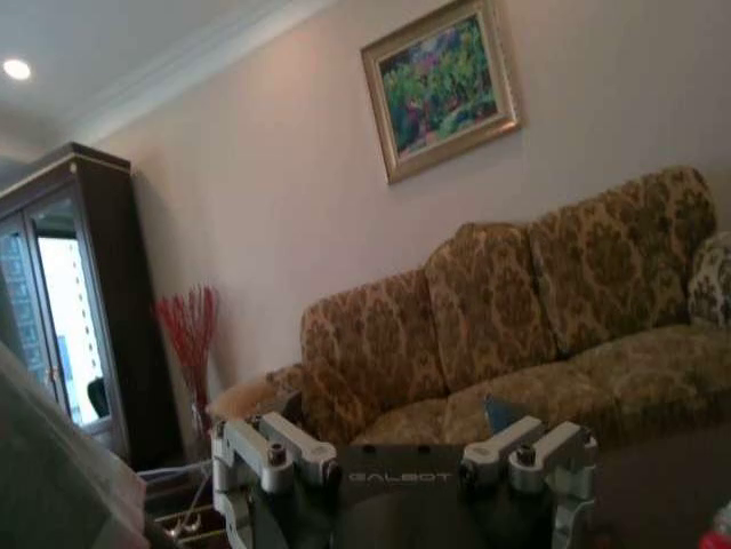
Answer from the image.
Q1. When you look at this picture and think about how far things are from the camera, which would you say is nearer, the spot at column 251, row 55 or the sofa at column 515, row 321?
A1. The sofa at column 515, row 321.

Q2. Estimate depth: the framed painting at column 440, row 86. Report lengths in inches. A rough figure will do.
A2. 85in.

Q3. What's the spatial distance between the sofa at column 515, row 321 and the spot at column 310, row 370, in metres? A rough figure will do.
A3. 0.97m.

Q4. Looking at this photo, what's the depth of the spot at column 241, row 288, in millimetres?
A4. 2465mm.

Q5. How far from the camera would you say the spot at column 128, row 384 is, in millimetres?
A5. 2272mm.

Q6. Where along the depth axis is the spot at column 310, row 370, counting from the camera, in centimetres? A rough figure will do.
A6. 165cm.

